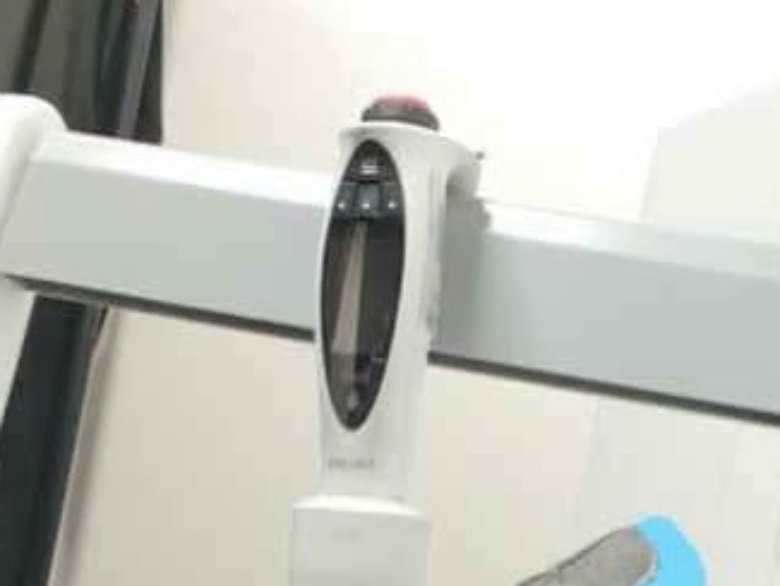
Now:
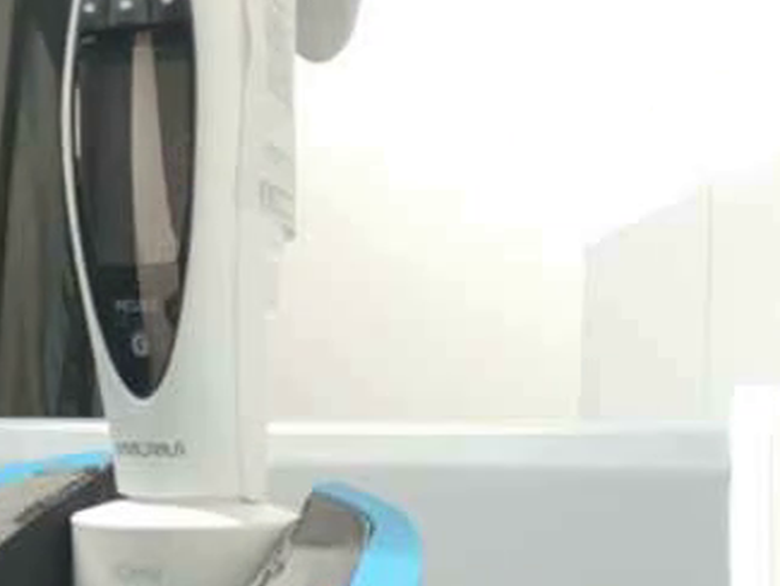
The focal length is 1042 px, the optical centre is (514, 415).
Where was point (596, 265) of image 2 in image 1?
[670, 146]
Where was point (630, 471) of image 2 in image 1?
[733, 277]
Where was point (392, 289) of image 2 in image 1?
hidden
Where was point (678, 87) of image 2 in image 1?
[737, 30]
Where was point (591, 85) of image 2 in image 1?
[652, 12]
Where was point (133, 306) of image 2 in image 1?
moved
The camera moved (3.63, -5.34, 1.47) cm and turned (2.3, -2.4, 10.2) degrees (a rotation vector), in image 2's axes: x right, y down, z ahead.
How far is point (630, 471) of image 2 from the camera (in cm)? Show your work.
Same point in image 1: (733, 277)
Lens distortion: small
With the camera's turn undone = (733, 277) rotated by (-2.3, 2.4, -10.2) degrees = (753, 278)
Shift in y = 278 − 471 = -193 px
Pixels from centre = 278 − 415 = -137 px
Depth = (focal length × move down − pixels from centre × move ahead) ÷ shift = (1042 × (-5.34) − (-137) × 1.47) ÷ (-193) = (-5564.28 − (-201.39)) ÷ (-193) = -5362.89 ÷ (-193) = 27.8 cm
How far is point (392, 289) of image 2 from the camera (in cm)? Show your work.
Same point in image 1: hidden, so can't triangulate
Depth by eye ≈ 113.0 cm
